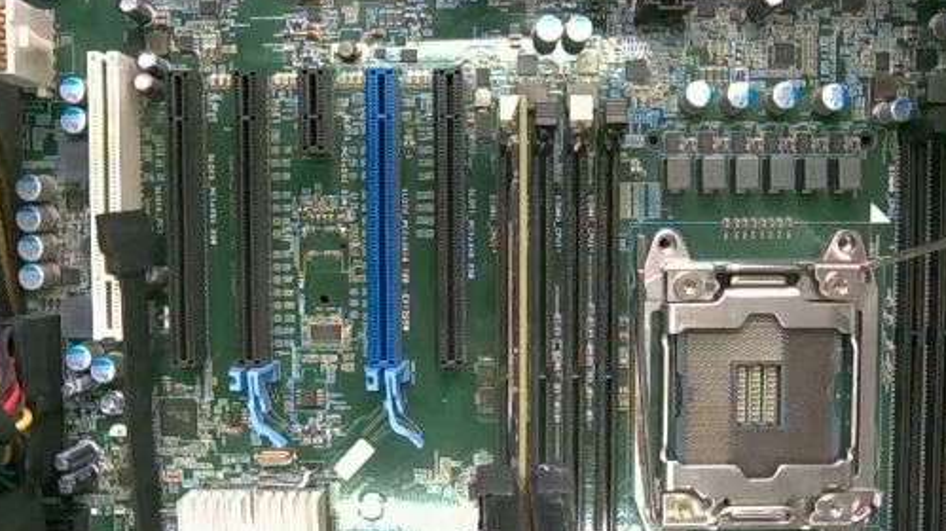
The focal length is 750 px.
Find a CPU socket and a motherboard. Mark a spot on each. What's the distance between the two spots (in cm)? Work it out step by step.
CPU socket: pixel (757, 353), depth: about 23.1 cm
Motherboard: pixel (488, 211), depth: about 23.3 cm
Offset in the image plane: about 9.4 cm
Depth offset = 23.3 - 23.1 = 0.2 cm
Straight-line distance = sqrt(offset in the image plane^2 + depth offset^2) = sqrt(9.4^2 + 0.2^2) = 9.4 cm
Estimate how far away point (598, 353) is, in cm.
23.2
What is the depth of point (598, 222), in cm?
23.1
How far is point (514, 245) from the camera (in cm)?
22.9
